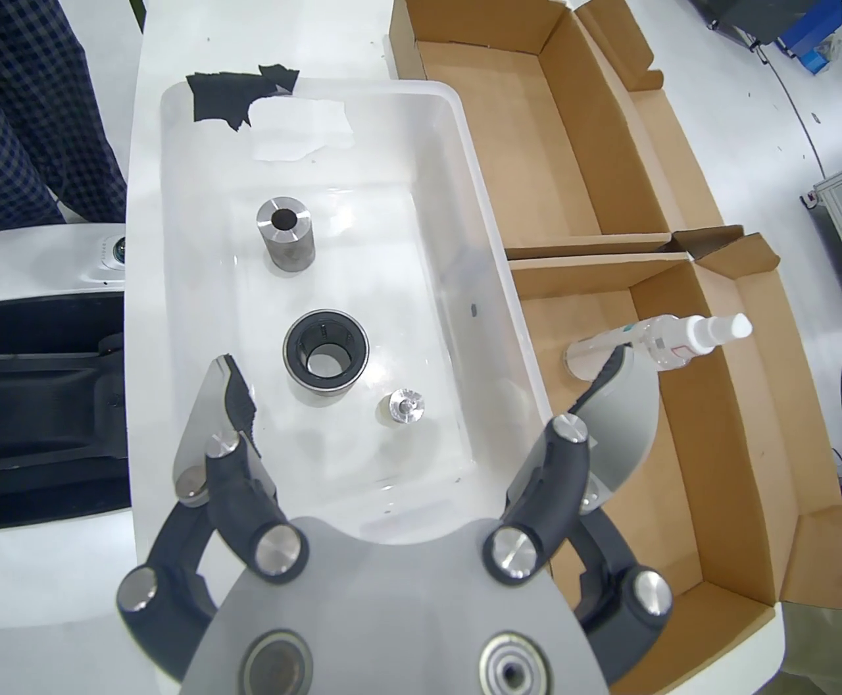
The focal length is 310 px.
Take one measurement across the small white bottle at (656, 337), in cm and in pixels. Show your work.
Physical span ≈ 3.8 cm
Endpoints: (652, 318), (664, 370)
Span in pixels = √((664 - 652)² + (370 - 318)²) = 53 px
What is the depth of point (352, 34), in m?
0.341
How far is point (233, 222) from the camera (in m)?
0.266
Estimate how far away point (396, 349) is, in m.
0.271
